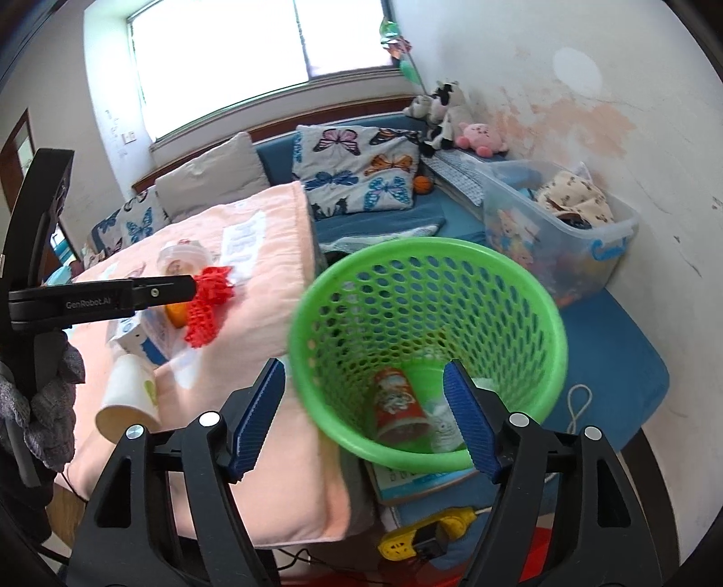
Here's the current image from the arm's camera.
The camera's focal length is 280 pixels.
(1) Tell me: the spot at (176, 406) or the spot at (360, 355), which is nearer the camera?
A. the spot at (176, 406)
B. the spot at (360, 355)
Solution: A
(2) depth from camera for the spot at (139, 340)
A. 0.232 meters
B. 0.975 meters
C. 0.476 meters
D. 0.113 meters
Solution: A
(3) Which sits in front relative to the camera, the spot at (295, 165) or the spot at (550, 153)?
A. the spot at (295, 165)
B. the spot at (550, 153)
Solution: B
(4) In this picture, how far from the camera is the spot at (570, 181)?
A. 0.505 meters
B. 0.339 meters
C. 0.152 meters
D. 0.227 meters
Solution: A
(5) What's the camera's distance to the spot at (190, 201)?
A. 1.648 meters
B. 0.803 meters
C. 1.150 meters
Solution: C
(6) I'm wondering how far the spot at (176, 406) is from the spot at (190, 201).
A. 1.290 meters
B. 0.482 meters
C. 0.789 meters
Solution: A
